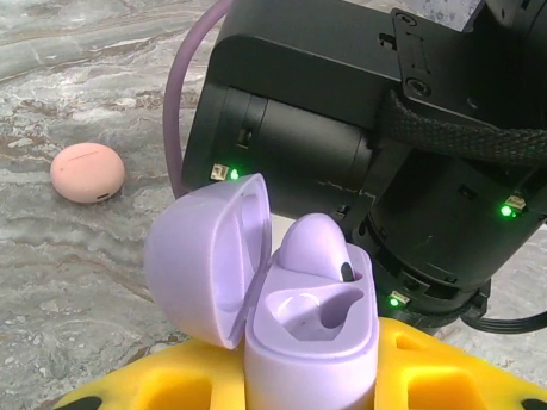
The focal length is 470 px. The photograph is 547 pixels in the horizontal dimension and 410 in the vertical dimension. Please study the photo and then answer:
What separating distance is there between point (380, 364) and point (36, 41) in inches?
18.73

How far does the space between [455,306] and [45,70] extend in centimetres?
39.7

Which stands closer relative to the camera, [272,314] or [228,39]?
[272,314]

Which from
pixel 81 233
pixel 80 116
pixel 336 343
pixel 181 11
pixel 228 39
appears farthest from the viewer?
pixel 181 11

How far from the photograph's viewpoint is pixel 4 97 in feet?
1.268

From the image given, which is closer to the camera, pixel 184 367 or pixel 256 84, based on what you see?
pixel 184 367

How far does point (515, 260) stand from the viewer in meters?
0.404

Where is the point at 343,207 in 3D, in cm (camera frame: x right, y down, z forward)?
(2.2, 0.1, 14.4)

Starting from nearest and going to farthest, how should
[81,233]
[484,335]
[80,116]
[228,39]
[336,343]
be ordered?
[336,343] → [228,39] → [81,233] → [484,335] → [80,116]

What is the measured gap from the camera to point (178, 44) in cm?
48.9

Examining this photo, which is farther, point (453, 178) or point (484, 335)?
point (484, 335)

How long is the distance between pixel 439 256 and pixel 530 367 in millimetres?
253

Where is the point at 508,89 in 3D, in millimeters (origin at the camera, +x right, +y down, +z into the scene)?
(67, -33, 129)

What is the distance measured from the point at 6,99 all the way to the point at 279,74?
13.70 inches

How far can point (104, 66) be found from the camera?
44.0 centimetres

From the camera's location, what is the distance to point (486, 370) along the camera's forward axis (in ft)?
0.214

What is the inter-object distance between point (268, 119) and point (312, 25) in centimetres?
2.9

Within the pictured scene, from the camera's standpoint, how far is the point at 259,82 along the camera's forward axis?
0.124 meters

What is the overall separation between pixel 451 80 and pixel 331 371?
0.315ft

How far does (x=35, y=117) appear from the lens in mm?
381

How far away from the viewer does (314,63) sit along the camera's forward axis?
0.118 m

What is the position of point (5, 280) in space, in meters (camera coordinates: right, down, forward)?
(-0.164, 0.046, 0.294)

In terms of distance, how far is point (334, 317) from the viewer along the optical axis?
0.072m
